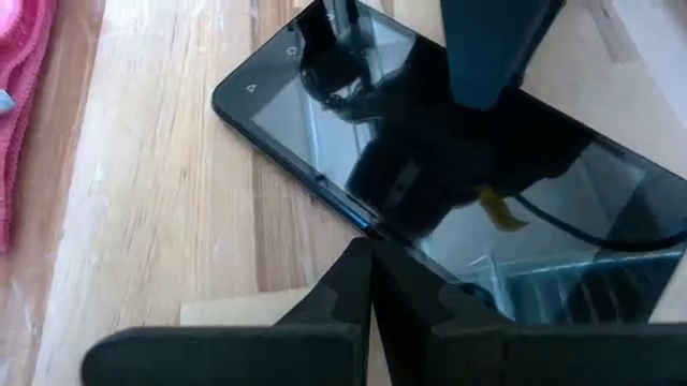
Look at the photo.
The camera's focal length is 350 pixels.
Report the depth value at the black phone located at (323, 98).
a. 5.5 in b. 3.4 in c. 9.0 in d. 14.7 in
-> a.
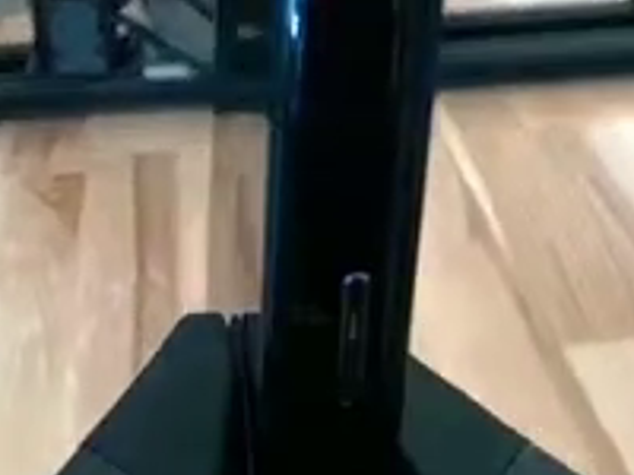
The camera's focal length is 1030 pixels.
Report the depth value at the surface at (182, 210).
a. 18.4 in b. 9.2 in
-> a.
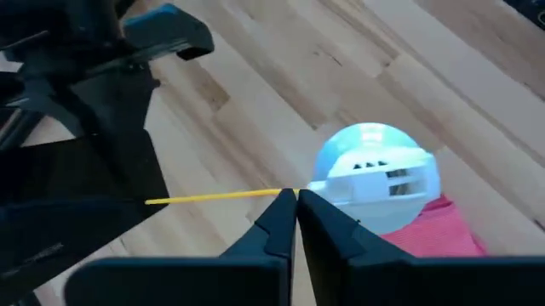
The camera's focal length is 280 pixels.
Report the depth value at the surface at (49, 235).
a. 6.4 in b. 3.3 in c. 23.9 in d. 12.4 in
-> a.
